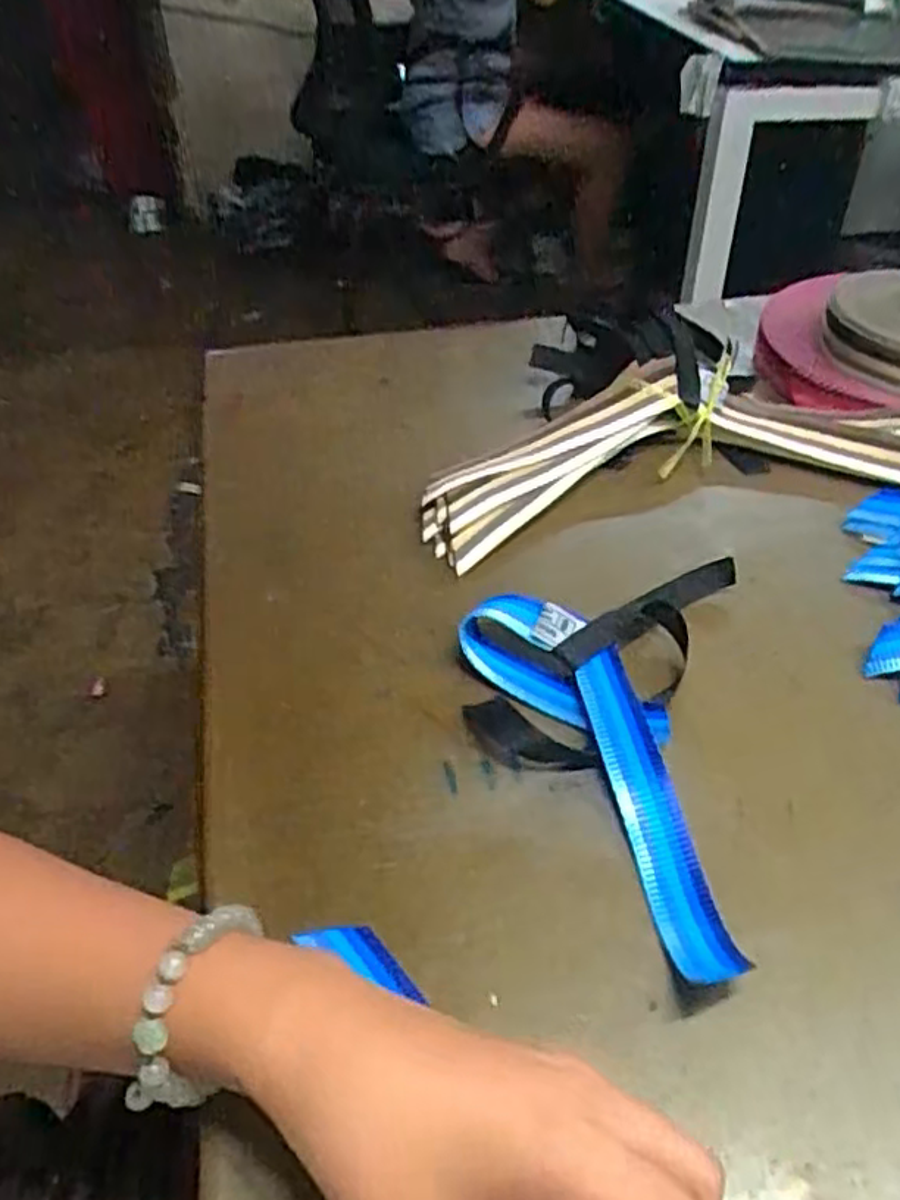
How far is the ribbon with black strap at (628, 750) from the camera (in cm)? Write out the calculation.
Opposite edges: (684, 573), (700, 989)
Real span ≈ 18.8 cm
Apparent span = √((700 − 684)² + (989 − 573)²) = 416 px
Focal length ≈ 890 px
Distance from the camera = focal length × real span / apparent span = 890 × 18.8 / 416 = 40.2 cm
